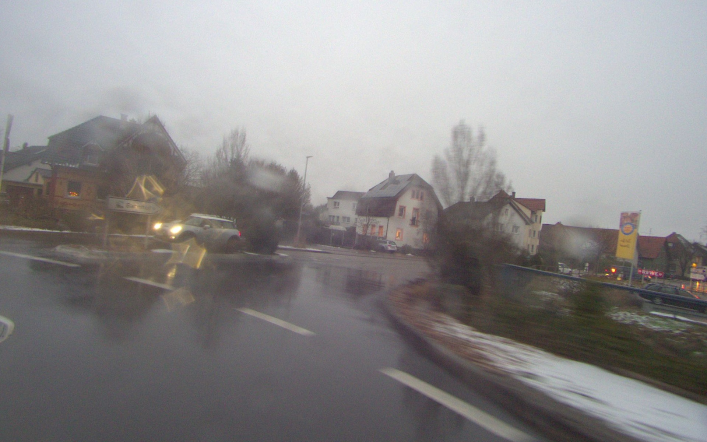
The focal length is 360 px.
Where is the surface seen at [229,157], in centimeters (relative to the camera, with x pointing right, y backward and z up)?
(-791, -2283, 443)

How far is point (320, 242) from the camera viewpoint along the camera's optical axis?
4267 cm

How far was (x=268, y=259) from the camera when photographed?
15.7 m

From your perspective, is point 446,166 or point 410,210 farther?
point 410,210

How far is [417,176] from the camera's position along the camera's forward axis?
50745mm

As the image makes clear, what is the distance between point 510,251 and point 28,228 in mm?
19233

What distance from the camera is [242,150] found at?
76.3 feet

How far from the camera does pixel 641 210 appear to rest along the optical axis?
104ft

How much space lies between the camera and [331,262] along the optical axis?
18.9 m

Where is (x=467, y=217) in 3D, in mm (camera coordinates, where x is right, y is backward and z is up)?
(4321, -13948, 512)

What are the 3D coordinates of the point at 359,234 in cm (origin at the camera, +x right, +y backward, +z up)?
(74, -5508, -52)

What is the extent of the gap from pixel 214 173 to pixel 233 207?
2.35 m

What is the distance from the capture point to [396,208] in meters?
48.8

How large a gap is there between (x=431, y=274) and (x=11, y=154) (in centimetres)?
1591

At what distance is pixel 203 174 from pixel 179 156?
1582 centimetres

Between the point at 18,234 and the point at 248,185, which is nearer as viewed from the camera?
the point at 18,234

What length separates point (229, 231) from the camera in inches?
667

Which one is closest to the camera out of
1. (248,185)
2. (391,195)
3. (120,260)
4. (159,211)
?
(120,260)

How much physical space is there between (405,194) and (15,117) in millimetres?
41128

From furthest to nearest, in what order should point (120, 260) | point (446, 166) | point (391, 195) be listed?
point (391, 195)
point (446, 166)
point (120, 260)

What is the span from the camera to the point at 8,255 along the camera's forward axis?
8.26m

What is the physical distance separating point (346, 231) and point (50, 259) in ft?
144

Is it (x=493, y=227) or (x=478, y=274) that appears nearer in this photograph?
(x=478, y=274)
